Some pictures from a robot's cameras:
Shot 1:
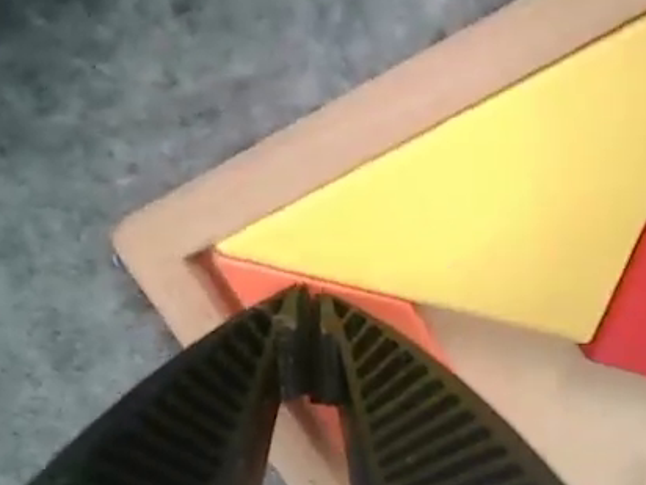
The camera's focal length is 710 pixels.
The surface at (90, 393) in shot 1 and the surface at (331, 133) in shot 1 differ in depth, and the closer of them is the surface at (331, 133) in shot 1.
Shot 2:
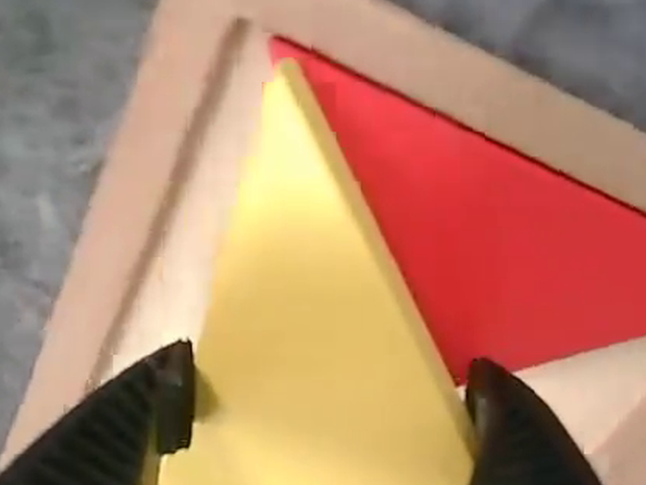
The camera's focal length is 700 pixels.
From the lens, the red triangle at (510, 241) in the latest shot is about 12 cm away.
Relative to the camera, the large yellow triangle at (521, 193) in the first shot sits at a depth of 12 cm.
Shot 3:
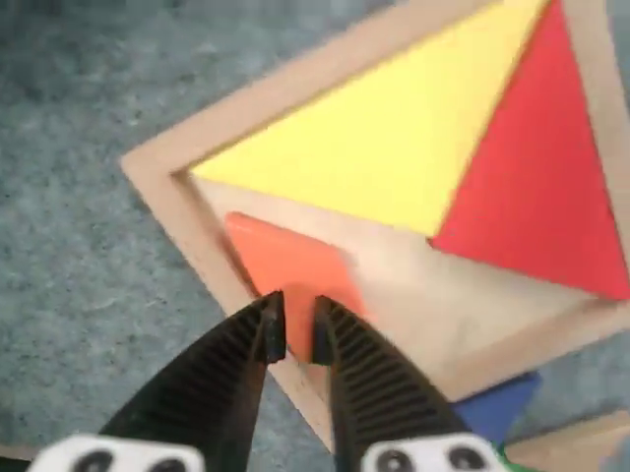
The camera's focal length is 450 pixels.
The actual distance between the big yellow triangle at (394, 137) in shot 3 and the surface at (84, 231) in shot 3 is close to 9 cm.
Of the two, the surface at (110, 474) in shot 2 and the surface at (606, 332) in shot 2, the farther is the surface at (606, 332) in shot 2.
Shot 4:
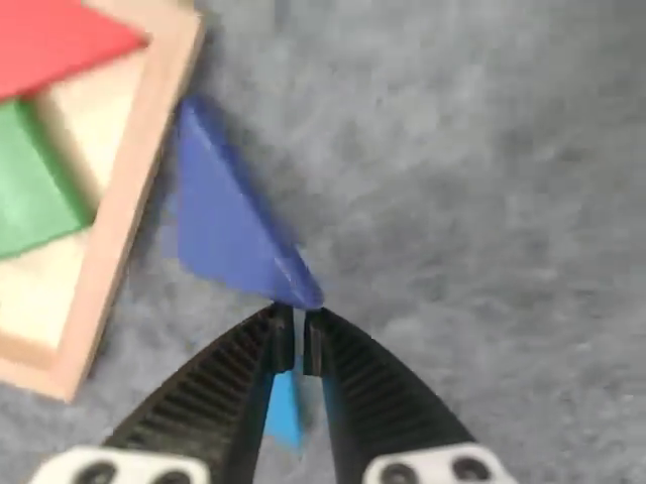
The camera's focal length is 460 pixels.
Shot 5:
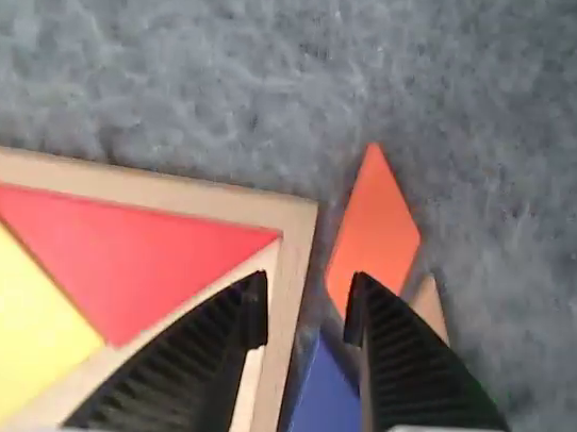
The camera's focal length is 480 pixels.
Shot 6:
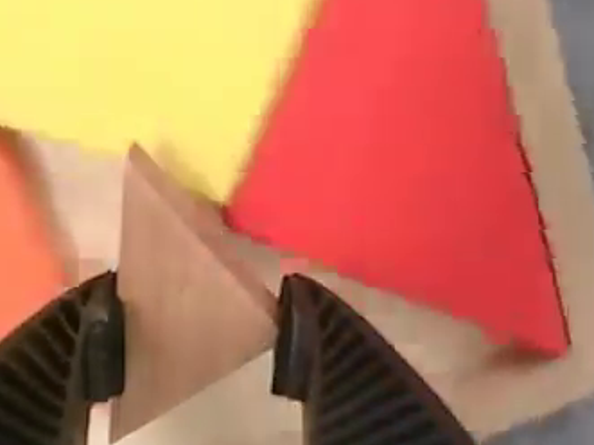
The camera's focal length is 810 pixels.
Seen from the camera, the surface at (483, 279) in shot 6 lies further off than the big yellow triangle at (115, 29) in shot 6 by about 3 cm.
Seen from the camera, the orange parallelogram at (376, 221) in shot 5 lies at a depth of 16 cm.
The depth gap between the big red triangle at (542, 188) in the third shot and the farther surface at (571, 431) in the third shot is 5 cm.
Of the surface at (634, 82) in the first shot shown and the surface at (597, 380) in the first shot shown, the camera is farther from the surface at (597, 380) in the first shot shown.
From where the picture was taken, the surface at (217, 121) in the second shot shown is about 11 cm away.
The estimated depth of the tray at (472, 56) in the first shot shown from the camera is 11 cm.
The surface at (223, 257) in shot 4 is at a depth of 13 cm.
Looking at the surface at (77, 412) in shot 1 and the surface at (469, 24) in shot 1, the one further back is the surface at (77, 412) in shot 1.
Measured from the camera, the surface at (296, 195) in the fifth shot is 16 cm away.
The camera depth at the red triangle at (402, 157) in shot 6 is 13 cm.
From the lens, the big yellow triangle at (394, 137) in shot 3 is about 12 cm away.
